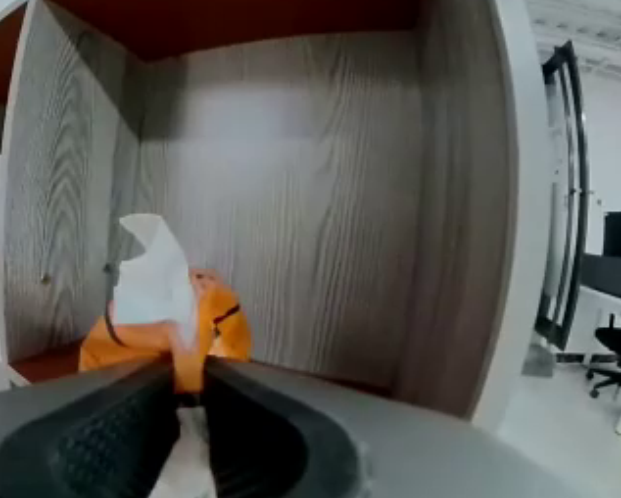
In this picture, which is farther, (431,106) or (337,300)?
(337,300)

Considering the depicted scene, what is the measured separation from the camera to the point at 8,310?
12.4 centimetres

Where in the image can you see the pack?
(159, 324)

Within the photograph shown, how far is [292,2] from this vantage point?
164mm

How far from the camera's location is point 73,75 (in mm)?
144

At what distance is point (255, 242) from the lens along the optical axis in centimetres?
23.0

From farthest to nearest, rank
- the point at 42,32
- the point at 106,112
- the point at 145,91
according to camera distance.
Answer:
1. the point at 145,91
2. the point at 106,112
3. the point at 42,32

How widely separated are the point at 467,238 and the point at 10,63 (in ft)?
1.33

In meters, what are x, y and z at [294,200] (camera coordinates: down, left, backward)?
(-0.035, 0.011, -0.223)

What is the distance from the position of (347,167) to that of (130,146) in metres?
0.19

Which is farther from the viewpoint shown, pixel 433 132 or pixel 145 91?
pixel 145 91

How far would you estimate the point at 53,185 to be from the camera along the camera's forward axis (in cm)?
14.8

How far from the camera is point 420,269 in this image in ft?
0.66

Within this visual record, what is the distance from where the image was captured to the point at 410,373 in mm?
180

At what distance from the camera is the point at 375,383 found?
0.743 feet

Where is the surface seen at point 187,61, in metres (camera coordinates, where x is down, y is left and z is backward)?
(-0.170, 0.100, -0.219)

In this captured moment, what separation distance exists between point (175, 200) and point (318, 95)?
0.482 feet
